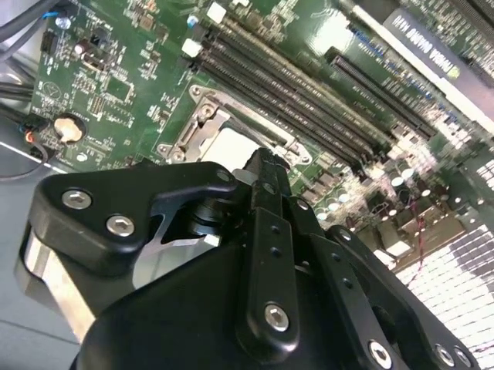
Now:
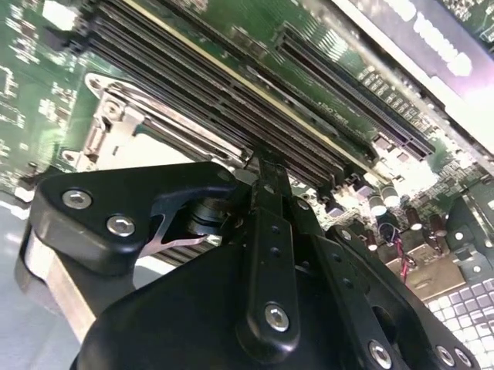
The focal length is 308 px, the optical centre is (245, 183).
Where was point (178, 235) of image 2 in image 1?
on the gripper
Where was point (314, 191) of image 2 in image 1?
[349, 169]
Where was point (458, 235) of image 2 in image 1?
[457, 199]
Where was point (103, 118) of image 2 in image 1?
[198, 117]
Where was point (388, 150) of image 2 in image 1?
[403, 135]
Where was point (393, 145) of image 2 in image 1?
[407, 131]
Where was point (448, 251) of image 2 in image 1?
[450, 211]
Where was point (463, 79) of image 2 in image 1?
[455, 79]
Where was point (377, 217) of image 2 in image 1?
[395, 188]
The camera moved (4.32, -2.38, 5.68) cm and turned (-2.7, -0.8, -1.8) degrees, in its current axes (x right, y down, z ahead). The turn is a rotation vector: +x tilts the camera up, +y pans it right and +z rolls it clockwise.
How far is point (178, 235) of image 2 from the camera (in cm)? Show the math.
In image 1: it moves with the camera, so can't triangulate
Estimated depth: about 10.4 cm
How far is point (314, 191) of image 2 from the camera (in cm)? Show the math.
In image 1: (349, 169)
Lens distortion: small
Corrected for the turn = (349, 169) rotated by (2.7, 0.8, 1.8) degrees = (355, 158)
Shift in x = 355 - 314 = 41 px
Pixels from centre = 355 - 245 = 110 px
Depth = (focal length * move right - pixels from centre * move ahead) / shift = (308 * 4.32 - 110 * 5.68) / 41 = (1330.56 - 624.8) / 41 = 705.76 / 41 = 17.2 cm
